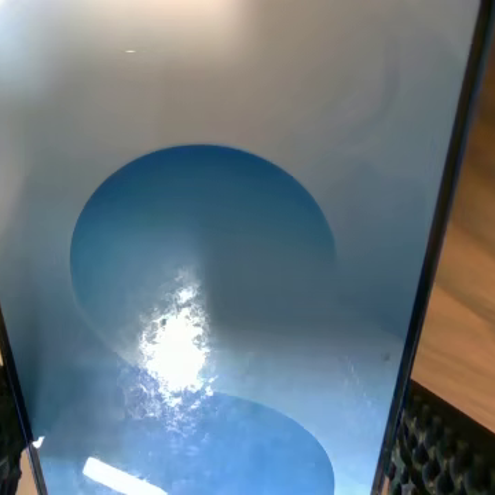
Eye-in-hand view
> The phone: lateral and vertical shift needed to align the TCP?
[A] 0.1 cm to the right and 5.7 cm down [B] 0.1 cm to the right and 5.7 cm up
B
